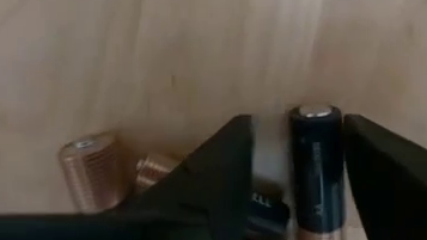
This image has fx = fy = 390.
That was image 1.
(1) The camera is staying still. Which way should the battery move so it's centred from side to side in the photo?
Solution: left
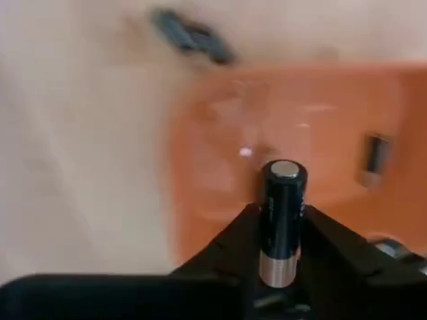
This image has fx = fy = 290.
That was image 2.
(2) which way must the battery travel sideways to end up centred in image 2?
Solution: left
